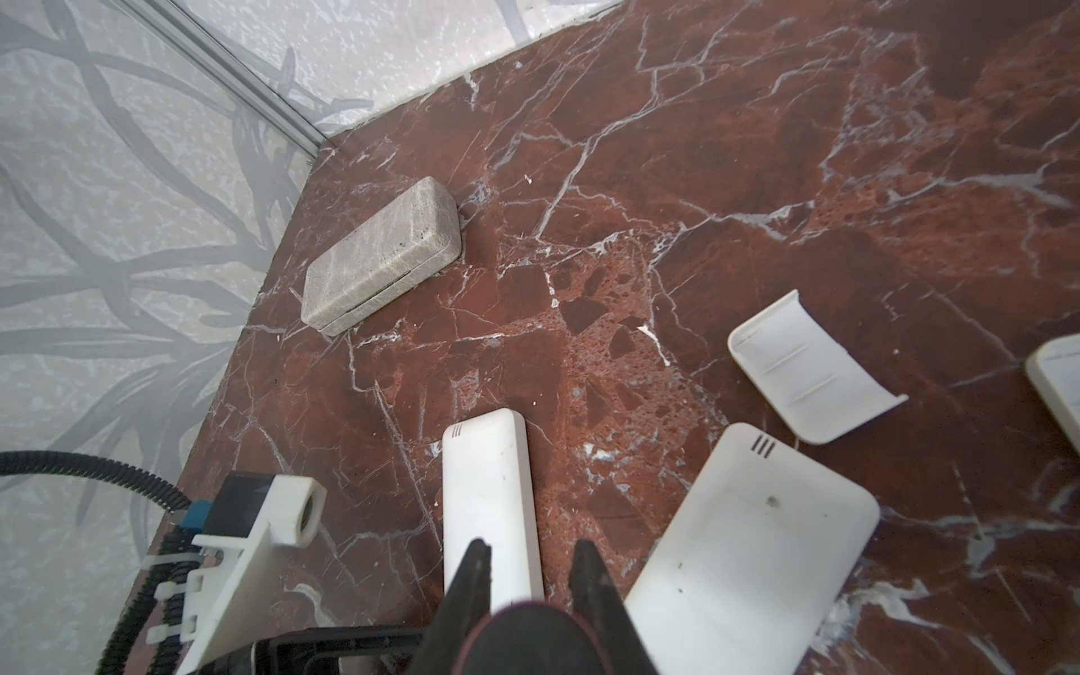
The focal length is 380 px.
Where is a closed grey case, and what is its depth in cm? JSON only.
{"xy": [381, 257], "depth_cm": 30.6}
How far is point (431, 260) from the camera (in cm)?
30.2
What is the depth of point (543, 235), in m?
0.273
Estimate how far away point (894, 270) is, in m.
0.162
